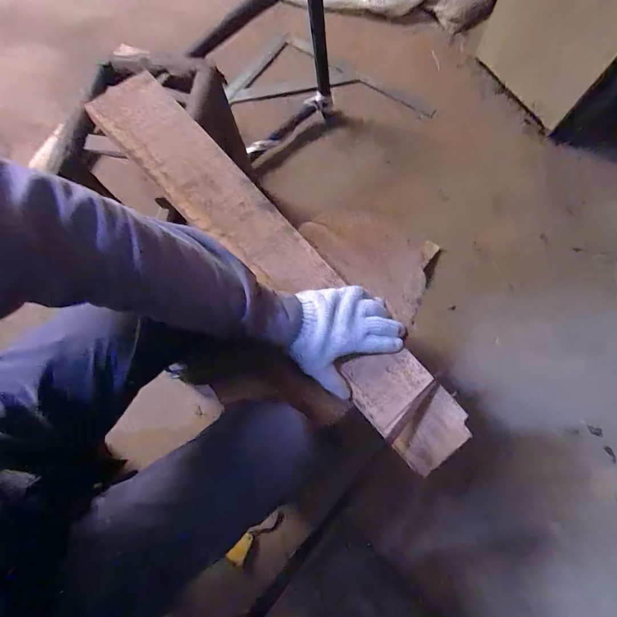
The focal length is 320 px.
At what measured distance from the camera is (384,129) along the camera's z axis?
0.990 m

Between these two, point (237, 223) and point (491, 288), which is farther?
point (491, 288)

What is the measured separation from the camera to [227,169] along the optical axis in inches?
19.72

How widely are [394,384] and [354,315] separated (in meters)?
0.117

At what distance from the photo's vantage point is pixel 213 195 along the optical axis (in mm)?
492

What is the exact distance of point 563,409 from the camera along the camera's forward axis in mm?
833

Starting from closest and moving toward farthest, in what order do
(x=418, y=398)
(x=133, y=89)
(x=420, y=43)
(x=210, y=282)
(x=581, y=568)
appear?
(x=210, y=282)
(x=418, y=398)
(x=133, y=89)
(x=581, y=568)
(x=420, y=43)

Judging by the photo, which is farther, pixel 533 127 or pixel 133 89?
pixel 533 127

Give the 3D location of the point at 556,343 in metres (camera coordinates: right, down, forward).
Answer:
(0.665, 0.094, 0.866)

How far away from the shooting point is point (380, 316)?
45.8 centimetres

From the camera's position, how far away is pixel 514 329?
0.893 metres

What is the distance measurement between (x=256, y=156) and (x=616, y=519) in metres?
1.299

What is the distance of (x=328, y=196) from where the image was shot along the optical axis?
1.095 meters

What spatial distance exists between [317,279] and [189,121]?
1.080 feet

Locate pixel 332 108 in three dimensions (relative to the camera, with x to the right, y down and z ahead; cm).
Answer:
(7.2, -60.6, 98.0)

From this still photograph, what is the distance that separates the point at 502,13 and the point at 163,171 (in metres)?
1.121

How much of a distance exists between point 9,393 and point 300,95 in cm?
108.9

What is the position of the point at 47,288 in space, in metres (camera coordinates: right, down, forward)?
(-0.205, -0.016, 0.253)

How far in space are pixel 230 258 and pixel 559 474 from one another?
38.44 inches

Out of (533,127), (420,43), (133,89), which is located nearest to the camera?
(133,89)

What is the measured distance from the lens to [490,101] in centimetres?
105.2

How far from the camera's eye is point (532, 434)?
2.755ft

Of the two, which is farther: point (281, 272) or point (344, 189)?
point (344, 189)
